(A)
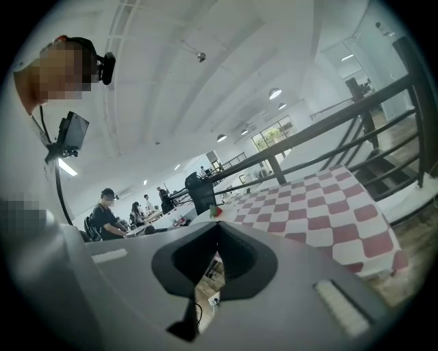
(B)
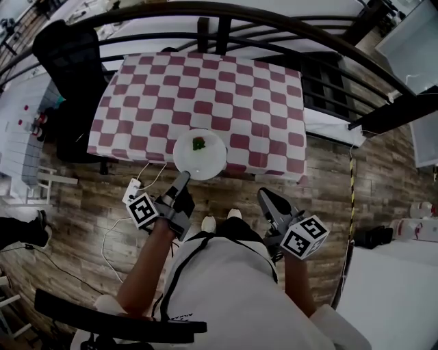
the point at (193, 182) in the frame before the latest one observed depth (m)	1.28
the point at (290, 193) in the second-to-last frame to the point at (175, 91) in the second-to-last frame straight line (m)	3.86
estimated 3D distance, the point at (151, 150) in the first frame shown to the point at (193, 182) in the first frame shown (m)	4.12
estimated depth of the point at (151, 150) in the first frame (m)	4.16
